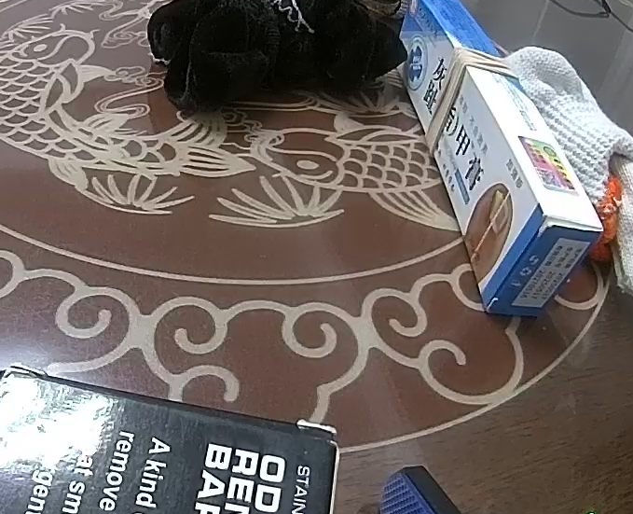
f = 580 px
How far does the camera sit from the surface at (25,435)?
9.4 cm
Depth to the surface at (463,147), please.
19.9 cm
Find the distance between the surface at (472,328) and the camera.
17.3 cm
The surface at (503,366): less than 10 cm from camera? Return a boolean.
False
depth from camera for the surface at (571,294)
19.7 cm
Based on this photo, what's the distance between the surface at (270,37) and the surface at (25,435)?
17.5 cm
